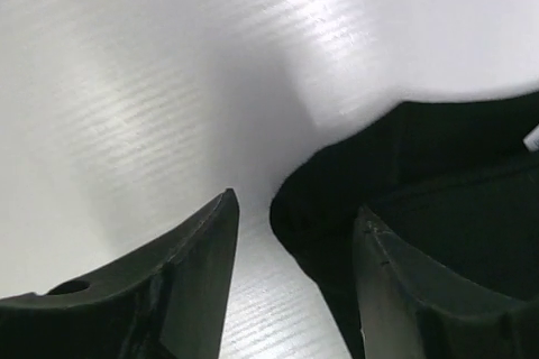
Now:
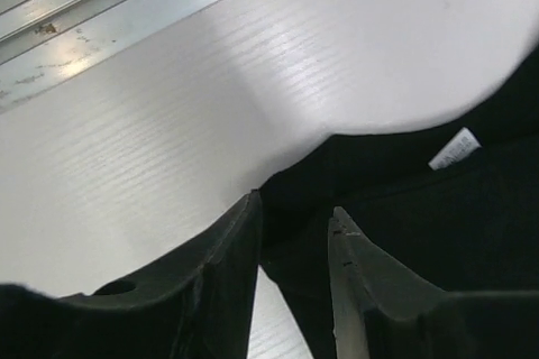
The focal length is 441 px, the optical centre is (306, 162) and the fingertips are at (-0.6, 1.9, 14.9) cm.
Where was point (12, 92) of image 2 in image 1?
out of view
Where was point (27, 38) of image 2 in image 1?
out of view
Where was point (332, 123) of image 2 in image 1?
[398, 88]
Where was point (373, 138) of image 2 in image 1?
[453, 107]
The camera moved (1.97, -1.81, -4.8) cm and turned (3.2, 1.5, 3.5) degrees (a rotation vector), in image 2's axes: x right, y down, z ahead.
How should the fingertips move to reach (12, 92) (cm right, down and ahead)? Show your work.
In image 1: out of view, so can't triangulate
Estimated depth: about 19.2 cm
Right of the camera = (x - centre x) * depth / focal length = (12 - 306) * 19.2 / 441 = -12.8 cm
Down from the camera = (y - centre y) * depth / focal length = (92 - 162) * 19.2 / 441 = -3.0 cm
Offset = (right, down, depth) - fingertips = (-12.8, -3.0, 19.2) - (-0.6, 1.9, 14.9) = (-12.2, -4.9, 4.3) cm
Would closing now pinch that exact spot? no
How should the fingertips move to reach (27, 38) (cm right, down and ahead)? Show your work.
In image 1: out of view, so can't triangulate
Estimated depth: about 19.0 cm
Right of the camera: about -12.2 cm
Down from the camera: about -5.4 cm
Offset = (right, down, depth) - fingertips = (-12.2, -5.4, 19.0) - (-0.6, 1.9, 14.9) = (-11.6, -7.3, 4.1) cm
Would closing now pinch that exact spot? no
